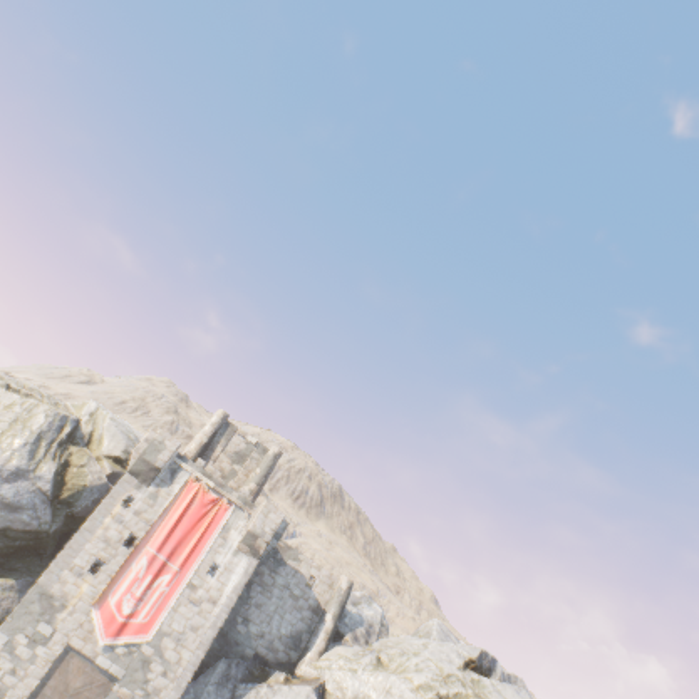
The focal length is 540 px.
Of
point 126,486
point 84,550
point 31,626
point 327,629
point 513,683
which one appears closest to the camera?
point 31,626

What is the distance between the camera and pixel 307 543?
247 ft

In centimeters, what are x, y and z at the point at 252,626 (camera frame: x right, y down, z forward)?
(-580, 1625, 3248)

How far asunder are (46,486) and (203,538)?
8.95 meters

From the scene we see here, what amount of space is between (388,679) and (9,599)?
20.4m

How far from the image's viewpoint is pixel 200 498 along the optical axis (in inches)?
1224

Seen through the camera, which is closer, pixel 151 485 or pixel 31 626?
pixel 31 626

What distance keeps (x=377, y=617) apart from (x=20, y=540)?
73.2 ft

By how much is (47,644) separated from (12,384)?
54.0 feet

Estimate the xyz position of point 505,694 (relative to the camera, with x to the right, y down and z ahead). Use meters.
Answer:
(9.25, 20.49, 33.11)

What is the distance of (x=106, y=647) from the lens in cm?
2683

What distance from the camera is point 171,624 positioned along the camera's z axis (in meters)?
28.3

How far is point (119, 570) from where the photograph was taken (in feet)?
92.7

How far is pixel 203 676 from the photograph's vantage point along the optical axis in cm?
3035

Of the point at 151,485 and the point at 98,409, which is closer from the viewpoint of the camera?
the point at 151,485

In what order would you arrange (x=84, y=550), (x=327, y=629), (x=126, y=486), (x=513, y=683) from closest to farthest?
(x=84, y=550) < (x=126, y=486) < (x=327, y=629) < (x=513, y=683)

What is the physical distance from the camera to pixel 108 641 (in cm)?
2677

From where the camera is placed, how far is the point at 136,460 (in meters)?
30.5

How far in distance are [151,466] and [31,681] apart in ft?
35.1

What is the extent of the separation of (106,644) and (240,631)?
310 inches

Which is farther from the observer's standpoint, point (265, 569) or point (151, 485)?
point (265, 569)

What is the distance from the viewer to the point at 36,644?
25.8 m

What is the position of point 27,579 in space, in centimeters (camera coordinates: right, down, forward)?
(-1660, 1173, 2804)
